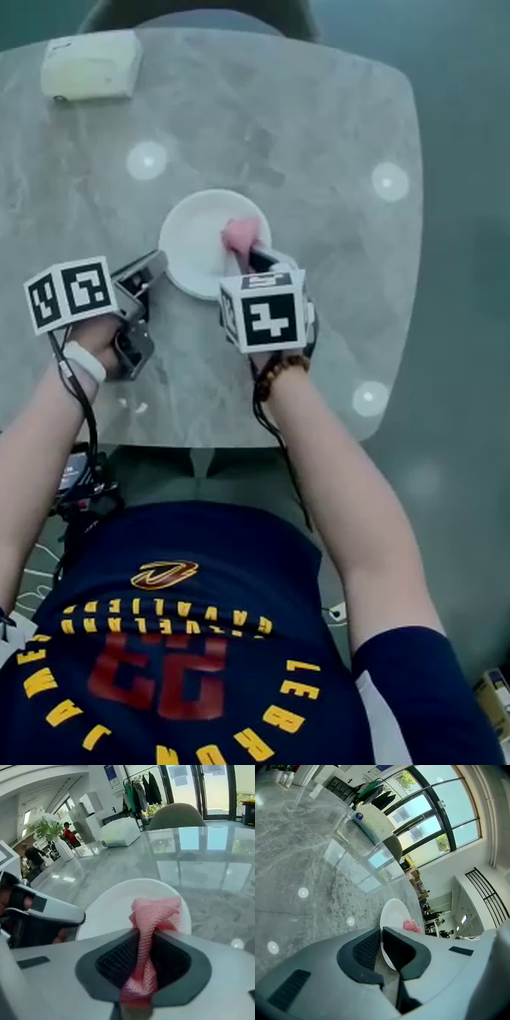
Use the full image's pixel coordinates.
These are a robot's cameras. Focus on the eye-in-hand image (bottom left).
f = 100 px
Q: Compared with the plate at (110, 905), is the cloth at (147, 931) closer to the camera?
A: yes
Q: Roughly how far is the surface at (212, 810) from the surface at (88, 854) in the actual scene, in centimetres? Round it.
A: About 319 cm.
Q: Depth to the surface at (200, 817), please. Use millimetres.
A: 338 mm or so.
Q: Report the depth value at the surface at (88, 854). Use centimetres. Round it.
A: 44 cm.
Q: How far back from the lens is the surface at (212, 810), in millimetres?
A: About 1594 mm.
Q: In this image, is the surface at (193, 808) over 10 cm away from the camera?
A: yes
